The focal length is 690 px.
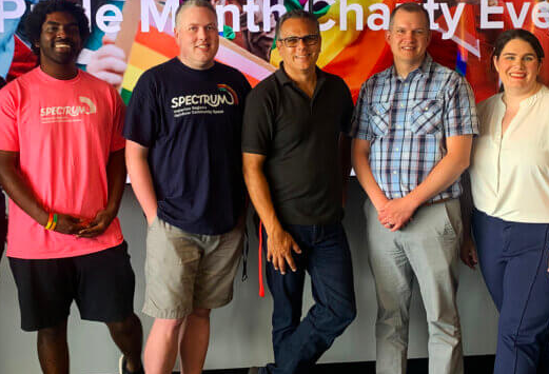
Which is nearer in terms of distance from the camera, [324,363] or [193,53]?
[193,53]

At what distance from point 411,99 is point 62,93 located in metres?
1.33

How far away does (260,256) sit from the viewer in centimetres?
269

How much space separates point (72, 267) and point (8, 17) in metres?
1.12

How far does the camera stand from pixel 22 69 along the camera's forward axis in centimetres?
289

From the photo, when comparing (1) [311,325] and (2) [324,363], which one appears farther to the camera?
(2) [324,363]

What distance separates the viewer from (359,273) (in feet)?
11.2

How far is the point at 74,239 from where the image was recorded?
2558 mm

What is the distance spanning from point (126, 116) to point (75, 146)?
0.22 m

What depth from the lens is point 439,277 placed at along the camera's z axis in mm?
2764

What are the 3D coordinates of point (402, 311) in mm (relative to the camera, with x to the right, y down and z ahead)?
(523, 508, 2892)

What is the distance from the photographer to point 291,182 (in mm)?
2596

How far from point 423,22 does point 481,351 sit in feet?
5.79

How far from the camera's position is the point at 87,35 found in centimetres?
293

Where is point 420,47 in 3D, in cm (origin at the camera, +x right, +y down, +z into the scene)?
(57, -54, 268)

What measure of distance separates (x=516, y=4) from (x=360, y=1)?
732mm

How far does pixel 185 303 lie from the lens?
8.73 feet

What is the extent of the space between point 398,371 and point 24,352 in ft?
5.60

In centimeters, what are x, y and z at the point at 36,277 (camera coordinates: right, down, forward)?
(-88, 33, 257)

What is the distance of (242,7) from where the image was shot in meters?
3.02

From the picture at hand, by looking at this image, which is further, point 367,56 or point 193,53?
point 367,56
